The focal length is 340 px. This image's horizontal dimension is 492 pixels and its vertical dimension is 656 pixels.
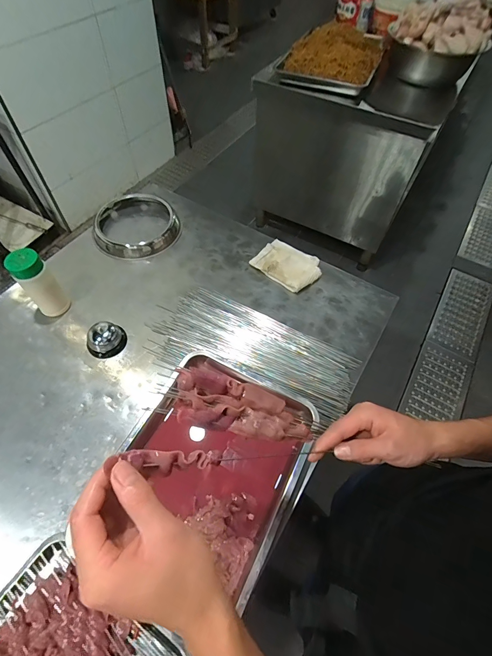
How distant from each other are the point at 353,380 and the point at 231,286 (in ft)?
1.16

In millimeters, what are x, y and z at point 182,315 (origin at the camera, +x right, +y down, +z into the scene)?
(-145, -27, 762)

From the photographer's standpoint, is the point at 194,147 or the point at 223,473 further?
the point at 194,147

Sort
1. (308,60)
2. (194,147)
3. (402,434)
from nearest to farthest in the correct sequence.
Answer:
(402,434) → (308,60) → (194,147)

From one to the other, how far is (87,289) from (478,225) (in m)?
2.39

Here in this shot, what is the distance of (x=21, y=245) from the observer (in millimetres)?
1747

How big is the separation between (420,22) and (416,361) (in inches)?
56.74

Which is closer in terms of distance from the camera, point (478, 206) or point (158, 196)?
point (158, 196)

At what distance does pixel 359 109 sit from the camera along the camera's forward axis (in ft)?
4.41

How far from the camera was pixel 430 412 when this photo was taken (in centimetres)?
149.3

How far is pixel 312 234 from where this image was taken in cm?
193.3

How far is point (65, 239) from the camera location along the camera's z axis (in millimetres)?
1984

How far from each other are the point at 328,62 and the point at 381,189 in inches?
21.67

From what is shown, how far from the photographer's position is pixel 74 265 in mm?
840

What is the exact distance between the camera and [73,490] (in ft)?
1.89

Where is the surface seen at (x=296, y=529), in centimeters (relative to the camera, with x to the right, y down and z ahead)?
(17.4, 69.5, 116.1)

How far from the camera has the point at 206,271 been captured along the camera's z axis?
0.85 metres

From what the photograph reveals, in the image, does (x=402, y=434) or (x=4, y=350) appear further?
(x=4, y=350)

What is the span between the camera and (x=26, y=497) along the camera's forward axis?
22.42 inches

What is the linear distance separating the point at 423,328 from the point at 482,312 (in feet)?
1.19

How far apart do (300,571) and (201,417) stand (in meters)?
1.08

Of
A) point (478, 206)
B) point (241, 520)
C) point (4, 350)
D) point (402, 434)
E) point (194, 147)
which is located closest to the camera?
point (402, 434)

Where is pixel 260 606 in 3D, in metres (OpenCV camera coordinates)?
(0.046, 0.872, 1.054)
